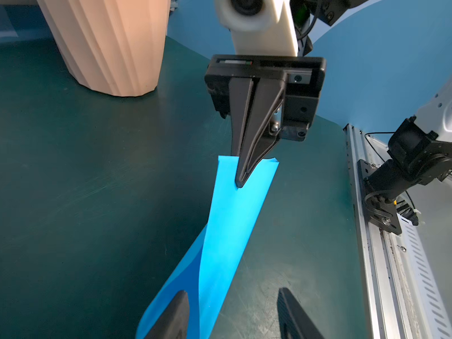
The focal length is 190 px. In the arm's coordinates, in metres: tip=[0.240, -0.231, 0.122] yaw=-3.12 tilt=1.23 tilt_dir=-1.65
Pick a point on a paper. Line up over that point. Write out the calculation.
Paper: pixel (210, 265)
Going straight down, the gripper lands at: (217, 304)
Offset right in the image ≈ -0.010 m
Offset up in the image ≈ 0.016 m
Image right, in the arm's axes = (cos(yaw), sin(yaw)) = (cos(-3.12), sin(-3.12)) = (-1.000, -0.022)
Image up, in the arm's axes = (-sin(yaw), cos(yaw)) = (0.022, -1.000)
Move = offset right × image right + offset up × image up = -0.010 × (-1.000, -0.022) + 0.016 × (0.022, -1.000) = (0.010, -0.016) m
New position = tip + move = (0.240, -0.231) + (0.010, -0.016) = (0.250, -0.247) m
Distance to move = √(0.010² + (-0.016)²) = 0.019 m
Lined up before the move (within 0.02 m)? 0.019 < 0.02, so yes
